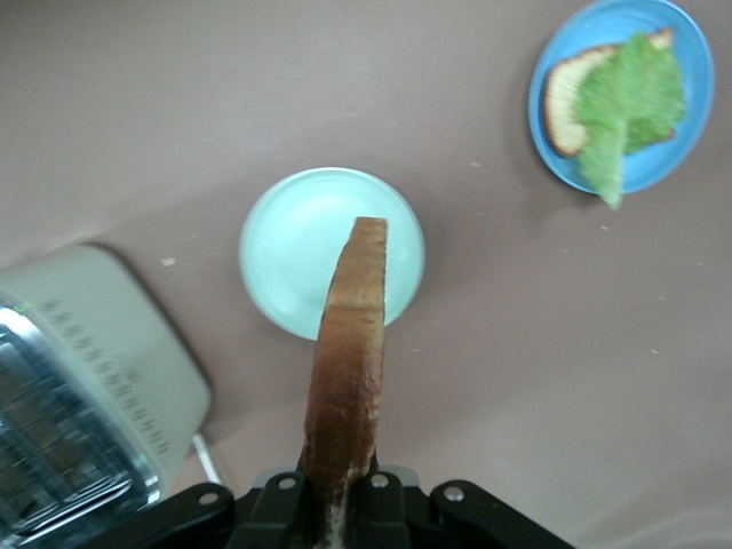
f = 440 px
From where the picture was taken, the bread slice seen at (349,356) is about 0.115 meters away.
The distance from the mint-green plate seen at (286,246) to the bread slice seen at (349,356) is 0.401 meters.
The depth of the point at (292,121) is 0.472 meters.
